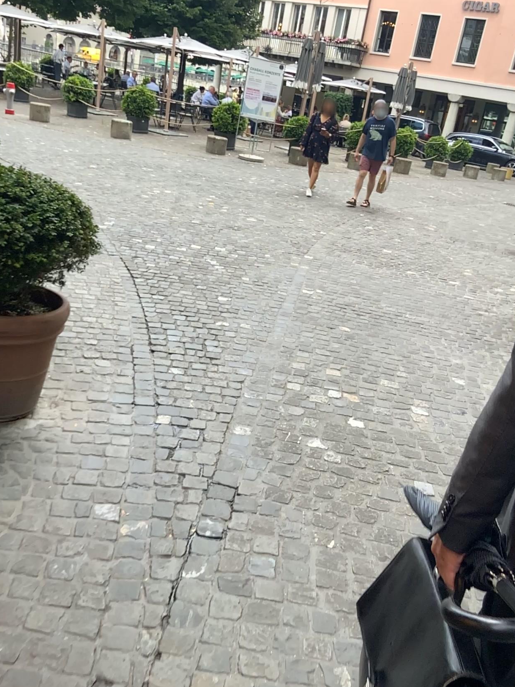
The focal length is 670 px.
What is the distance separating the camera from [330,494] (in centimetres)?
260

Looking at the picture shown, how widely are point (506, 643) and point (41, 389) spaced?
255cm

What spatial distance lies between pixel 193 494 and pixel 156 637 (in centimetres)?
72

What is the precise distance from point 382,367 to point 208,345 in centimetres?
108

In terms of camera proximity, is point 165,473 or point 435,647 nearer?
point 435,647

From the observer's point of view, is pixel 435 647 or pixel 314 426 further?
pixel 314 426

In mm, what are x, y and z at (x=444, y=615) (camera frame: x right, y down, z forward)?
(281, 408, 993)

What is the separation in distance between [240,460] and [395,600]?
5.42ft

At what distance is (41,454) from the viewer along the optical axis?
8.28 feet

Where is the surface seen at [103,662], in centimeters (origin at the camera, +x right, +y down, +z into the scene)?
(-39, 81, 167)

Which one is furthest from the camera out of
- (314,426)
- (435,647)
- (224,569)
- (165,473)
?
(314,426)

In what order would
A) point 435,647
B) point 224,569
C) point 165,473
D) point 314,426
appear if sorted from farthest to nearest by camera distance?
point 314,426
point 165,473
point 224,569
point 435,647

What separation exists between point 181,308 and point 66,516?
256 cm

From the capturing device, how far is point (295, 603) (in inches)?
78.1

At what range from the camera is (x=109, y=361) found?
3.53 meters

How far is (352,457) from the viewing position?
2.93 m

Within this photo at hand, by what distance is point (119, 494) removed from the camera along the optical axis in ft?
7.83

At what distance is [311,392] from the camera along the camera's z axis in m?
3.58

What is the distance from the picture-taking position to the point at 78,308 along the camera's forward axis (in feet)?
14.0

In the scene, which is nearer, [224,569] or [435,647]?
[435,647]

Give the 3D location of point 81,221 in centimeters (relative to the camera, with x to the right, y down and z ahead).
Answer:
(-68, -47, 260)

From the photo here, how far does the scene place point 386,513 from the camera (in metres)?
2.53

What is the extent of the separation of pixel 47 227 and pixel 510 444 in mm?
1956
